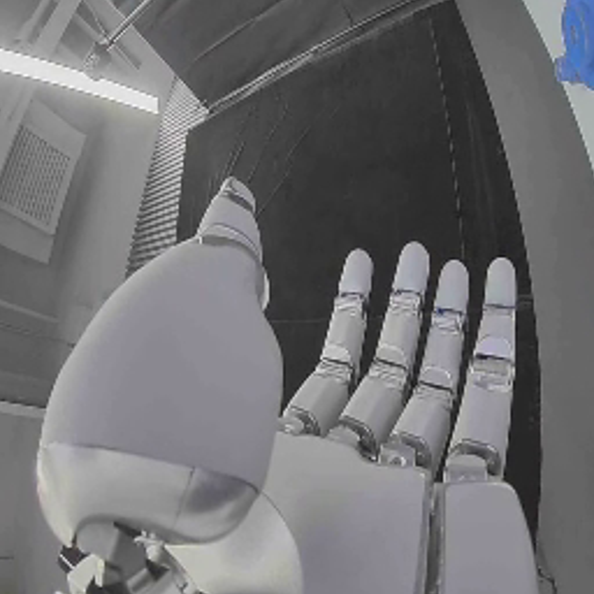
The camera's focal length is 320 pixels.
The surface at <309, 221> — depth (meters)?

Approx. 1.015m

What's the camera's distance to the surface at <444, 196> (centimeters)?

Approx. 79.0cm

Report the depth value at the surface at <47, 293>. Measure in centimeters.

Approx. 189.2cm

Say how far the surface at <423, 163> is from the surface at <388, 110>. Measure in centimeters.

Approx. 19.5cm

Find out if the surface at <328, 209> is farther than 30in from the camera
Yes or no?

Yes

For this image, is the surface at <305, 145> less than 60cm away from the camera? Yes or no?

No

